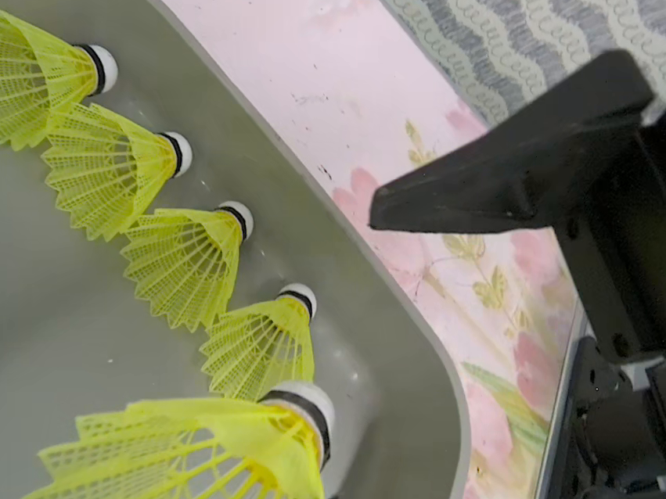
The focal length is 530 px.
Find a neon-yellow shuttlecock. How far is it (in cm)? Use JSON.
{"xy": [22, 76], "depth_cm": 27.4}
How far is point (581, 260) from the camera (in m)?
0.182
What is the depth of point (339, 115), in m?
0.454
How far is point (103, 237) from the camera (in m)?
0.283
